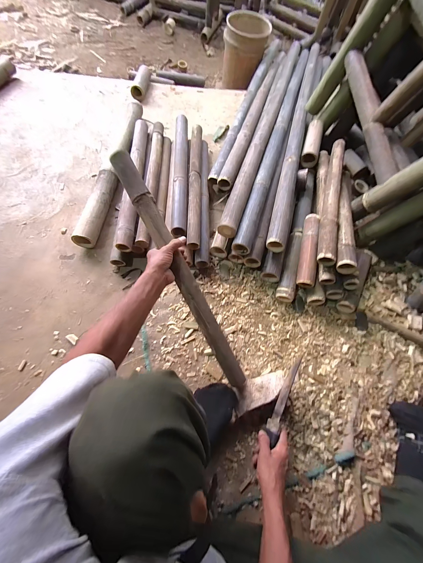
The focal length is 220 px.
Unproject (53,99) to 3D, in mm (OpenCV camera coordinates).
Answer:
(-834, -960, 1141)

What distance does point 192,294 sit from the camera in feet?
1.809

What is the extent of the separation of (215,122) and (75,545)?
4.791 feet

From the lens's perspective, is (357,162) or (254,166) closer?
(254,166)

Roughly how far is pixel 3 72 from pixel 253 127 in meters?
1.342

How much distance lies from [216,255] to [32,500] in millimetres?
728

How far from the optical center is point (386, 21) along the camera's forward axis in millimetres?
736

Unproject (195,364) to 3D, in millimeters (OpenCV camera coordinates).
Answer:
(-48, 253, 662)

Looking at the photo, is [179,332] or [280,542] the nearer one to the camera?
[280,542]

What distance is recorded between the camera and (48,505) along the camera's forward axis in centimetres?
15.4

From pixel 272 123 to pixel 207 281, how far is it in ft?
2.637

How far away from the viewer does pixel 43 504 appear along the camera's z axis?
151 mm

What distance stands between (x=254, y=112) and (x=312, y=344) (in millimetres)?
1136

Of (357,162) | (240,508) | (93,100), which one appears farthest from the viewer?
(93,100)

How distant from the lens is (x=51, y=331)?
669 mm

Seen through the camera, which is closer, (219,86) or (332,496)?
(332,496)

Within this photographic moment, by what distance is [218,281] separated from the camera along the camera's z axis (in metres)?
0.777

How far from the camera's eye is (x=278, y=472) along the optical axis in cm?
46.1

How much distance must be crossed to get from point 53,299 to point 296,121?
1257mm

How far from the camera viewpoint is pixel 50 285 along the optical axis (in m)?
0.730

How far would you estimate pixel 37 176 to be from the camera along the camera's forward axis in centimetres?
93.9

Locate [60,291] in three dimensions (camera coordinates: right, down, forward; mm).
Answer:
(-510, 34, 729)

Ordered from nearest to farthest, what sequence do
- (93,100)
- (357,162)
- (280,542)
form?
(280,542)
(357,162)
(93,100)
